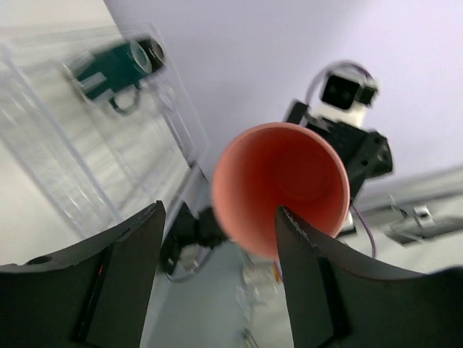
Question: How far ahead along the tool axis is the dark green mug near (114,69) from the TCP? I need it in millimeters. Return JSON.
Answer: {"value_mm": 349}

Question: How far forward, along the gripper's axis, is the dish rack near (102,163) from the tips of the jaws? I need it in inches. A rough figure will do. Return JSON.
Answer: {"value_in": 10}

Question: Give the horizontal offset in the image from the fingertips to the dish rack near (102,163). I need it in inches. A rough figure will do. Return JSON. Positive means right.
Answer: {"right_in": -9}

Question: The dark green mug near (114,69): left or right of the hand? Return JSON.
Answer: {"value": "left"}

